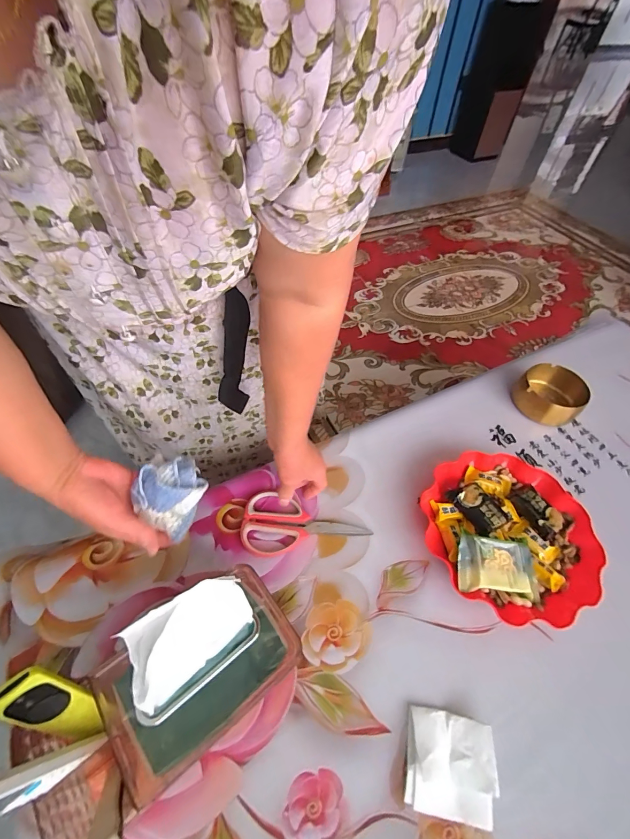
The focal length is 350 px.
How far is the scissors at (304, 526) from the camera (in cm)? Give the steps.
Edge pixels: (247, 549), (364, 526)
True size parallel to the image plane ≈ 17.4 cm
Apparent size = √((364 − 247)² + (549 − 526)²) = 119 px
Distance = focal length × true size / apparent size = 350 × 17.4 / 119 = 51.2 cm
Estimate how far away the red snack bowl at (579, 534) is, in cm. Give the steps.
Edge pixels: (425, 544), (601, 544)
True size parallel to the image plane ≈ 25.1 cm
Apparent size = 601 − 425 = 176 px
Distance = focal length × true size / apparent size = 350 × 25.1 / 176 = 49.9 cm
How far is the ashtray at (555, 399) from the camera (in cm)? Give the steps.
Edge pixels: (525, 371), (573, 420)
True size parallel to the image plane ≈ 12.9 cm
Apparent size = √((573 − 525)² + (420 − 371)²) = 69 px
Distance = focal length × true size / apparent size = 350 × 12.9 / 69 = 65.4 cm
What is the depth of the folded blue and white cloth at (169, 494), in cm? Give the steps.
Edge pixels: (189, 457), (151, 526)
True size parallel to the image plane ≈ 8.8 cm
Apparent size = √((189 − 151)² + (526 − 457)²) = 79 px
Distance = focal length × true size / apparent size = 350 × 8.8 / 79 = 39.0 cm
